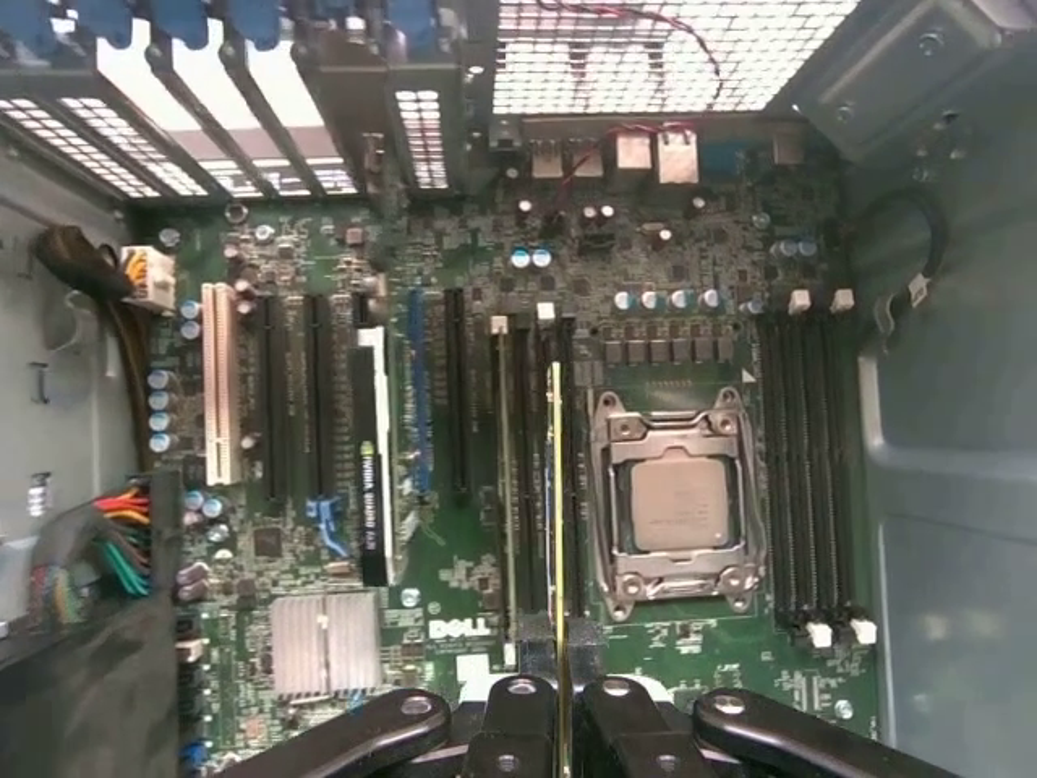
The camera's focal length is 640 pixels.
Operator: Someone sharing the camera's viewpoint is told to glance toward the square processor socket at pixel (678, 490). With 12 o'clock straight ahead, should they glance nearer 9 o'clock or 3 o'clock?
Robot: 3 o'clock
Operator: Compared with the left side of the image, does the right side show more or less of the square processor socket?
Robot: more
